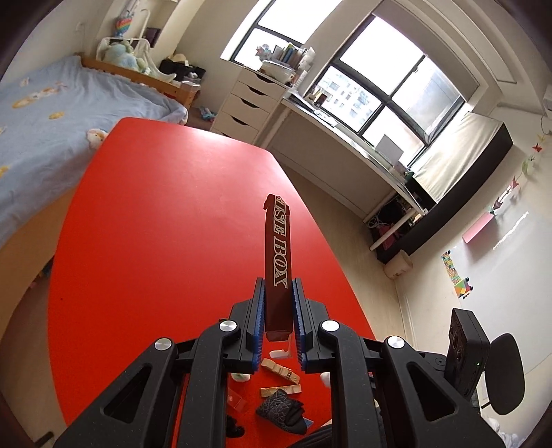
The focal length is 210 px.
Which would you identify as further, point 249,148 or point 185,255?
point 249,148

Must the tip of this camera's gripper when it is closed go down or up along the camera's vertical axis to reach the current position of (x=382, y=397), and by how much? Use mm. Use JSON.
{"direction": "down", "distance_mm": 26}

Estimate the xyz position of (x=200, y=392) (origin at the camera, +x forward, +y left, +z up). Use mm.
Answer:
(46, 22, -46)

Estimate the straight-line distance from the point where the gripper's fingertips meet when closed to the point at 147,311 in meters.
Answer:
0.178

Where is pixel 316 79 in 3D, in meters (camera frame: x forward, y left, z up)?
(1.602, -0.363, 1.467)

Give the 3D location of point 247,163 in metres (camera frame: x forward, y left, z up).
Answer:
(0.566, 0.088, 0.195)

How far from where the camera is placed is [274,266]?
115mm

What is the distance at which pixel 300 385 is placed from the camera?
0.760 ft

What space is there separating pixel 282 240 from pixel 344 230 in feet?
5.766

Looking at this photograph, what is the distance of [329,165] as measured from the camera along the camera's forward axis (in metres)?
1.959

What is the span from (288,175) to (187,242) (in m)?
1.702

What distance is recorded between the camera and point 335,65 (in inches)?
60.05

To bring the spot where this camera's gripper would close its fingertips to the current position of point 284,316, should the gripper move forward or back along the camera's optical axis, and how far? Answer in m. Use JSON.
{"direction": "back", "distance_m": 0.023}

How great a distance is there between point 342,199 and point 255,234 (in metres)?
1.918

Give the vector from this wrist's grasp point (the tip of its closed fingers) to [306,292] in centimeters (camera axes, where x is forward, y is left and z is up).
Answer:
(23.5, -5.0, -6.9)

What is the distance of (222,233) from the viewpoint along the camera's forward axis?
13.89 inches

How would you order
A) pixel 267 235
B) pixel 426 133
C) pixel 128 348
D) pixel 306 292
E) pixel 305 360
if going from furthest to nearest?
pixel 426 133 → pixel 306 292 → pixel 128 348 → pixel 267 235 → pixel 305 360

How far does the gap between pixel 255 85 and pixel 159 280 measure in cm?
137.7

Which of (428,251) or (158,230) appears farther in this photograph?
(428,251)

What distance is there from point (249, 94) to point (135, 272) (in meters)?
1.372

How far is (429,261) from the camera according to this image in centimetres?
143.5

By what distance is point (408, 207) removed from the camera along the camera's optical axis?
1.794 m

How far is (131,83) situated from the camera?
2.024 ft

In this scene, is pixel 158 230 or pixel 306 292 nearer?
pixel 158 230

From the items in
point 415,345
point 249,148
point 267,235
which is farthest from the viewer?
point 415,345

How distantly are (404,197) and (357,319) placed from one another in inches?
53.34

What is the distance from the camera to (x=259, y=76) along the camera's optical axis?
3.679ft
